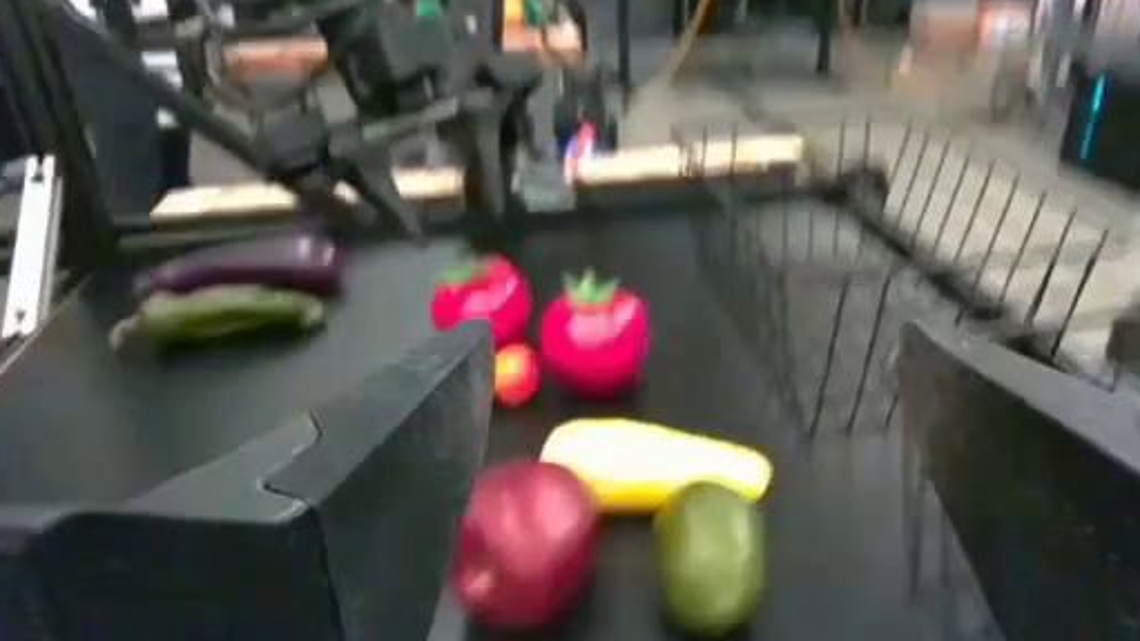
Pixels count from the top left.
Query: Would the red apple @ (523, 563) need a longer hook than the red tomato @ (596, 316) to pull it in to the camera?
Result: No
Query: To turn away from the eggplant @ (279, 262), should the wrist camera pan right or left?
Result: Right
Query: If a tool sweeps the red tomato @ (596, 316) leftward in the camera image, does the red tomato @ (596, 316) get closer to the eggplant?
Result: Yes
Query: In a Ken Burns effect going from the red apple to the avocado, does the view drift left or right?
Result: Right
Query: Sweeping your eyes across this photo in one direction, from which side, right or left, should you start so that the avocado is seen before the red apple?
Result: Right
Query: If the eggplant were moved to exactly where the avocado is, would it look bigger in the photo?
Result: Yes
